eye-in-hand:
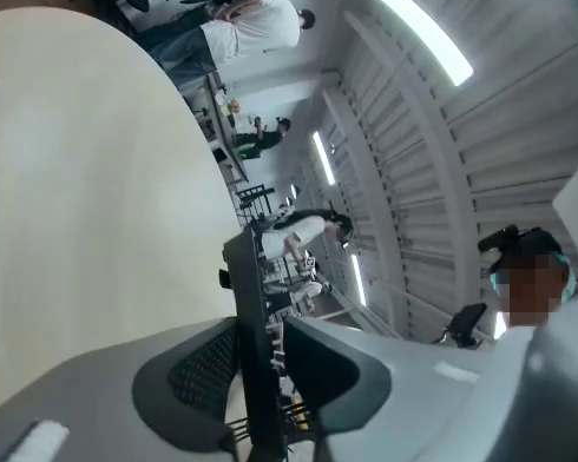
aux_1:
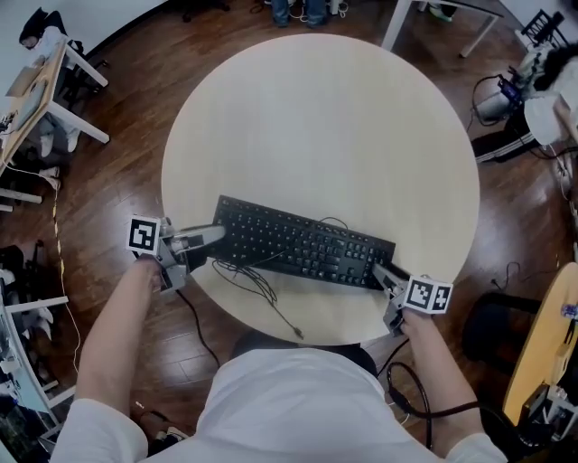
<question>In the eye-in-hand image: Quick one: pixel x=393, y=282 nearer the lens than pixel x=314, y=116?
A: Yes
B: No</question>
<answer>A: Yes</answer>
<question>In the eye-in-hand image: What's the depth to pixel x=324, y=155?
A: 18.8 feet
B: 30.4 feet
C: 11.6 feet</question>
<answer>C: 11.6 feet</answer>
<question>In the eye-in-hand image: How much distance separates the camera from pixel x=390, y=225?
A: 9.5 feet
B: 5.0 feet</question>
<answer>A: 9.5 feet</answer>
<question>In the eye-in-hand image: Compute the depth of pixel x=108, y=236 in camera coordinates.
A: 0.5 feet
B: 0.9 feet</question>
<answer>A: 0.5 feet</answer>
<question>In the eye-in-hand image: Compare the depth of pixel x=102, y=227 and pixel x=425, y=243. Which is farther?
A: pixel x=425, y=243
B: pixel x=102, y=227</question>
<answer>A: pixel x=425, y=243</answer>
